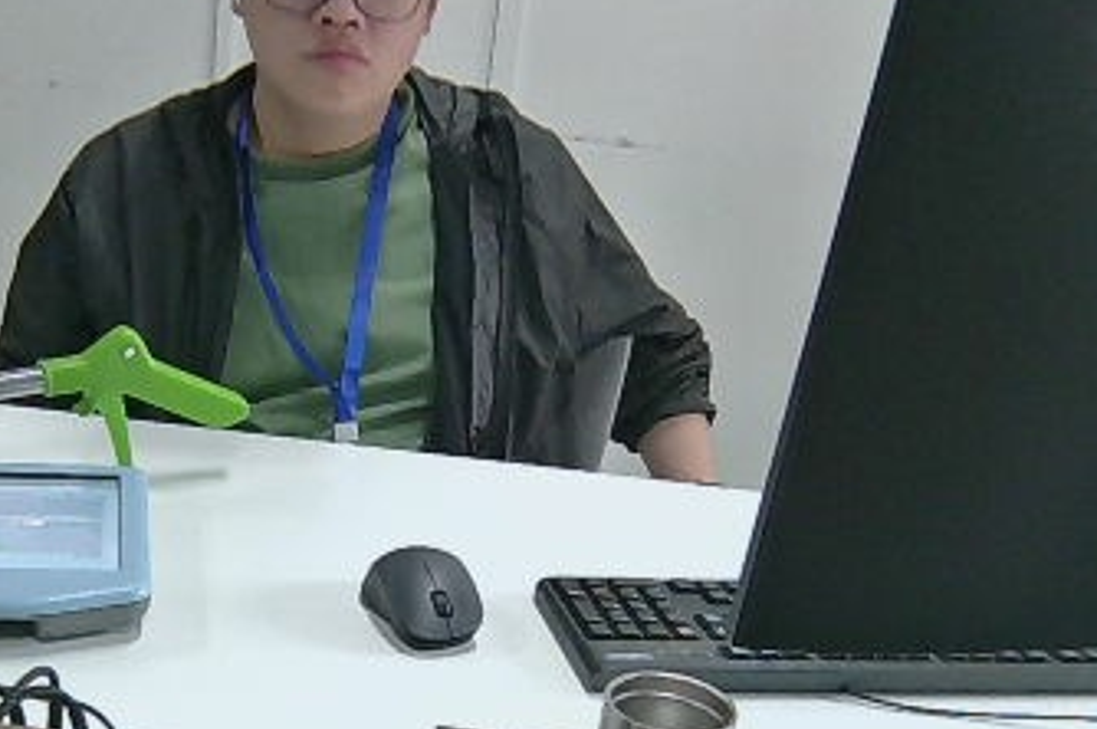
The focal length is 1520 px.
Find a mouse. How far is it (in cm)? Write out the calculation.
Position in the image: (415, 589)
Edges: (388, 634), (460, 562)
Span in the image = √((460 - 388)² + (634 - 562)²) = 102 px
Physical span ≈ 6.8 cm
Distance = focal length × physical span / span in the image = 1520 × 6.8 / 102 = 101.3 cm
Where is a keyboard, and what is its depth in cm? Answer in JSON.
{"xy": [612, 622], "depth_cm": 96.9}
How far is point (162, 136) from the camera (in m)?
1.35
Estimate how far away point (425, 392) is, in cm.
134.5
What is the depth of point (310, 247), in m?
1.33
